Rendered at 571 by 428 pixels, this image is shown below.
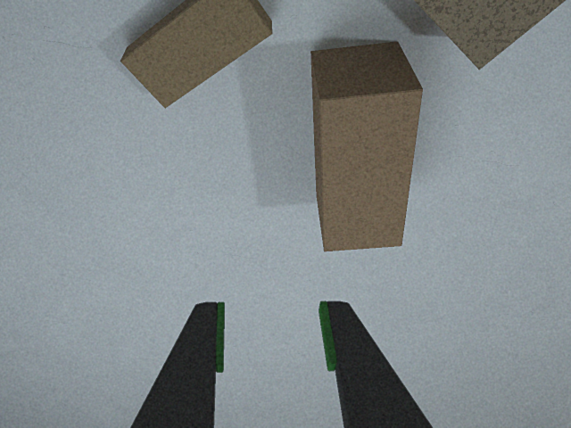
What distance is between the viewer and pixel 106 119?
37.7 cm

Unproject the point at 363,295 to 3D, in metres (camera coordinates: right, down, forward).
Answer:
(0.088, 0.093, 0.548)

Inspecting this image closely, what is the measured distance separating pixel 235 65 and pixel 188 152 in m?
0.090

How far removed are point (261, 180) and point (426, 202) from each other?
0.515 feet

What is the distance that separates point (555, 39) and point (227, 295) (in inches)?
15.22

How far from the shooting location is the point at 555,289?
55.1cm

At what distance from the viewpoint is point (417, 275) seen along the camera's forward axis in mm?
526

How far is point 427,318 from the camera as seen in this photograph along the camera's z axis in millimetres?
583

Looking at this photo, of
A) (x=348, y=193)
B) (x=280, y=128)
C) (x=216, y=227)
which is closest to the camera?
(x=348, y=193)

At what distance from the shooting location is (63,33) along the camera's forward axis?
32.9 centimetres

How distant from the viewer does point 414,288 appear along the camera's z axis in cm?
54.2

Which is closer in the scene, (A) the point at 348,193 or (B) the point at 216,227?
(A) the point at 348,193

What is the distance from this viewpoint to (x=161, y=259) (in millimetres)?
495

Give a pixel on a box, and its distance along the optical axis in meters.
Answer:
(194, 45), 0.315 meters

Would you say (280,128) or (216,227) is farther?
(216,227)

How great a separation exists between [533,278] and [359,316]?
0.192 metres

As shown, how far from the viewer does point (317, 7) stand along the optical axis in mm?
327

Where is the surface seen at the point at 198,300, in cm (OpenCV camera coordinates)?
(-10.1, 10.0, 54.4)
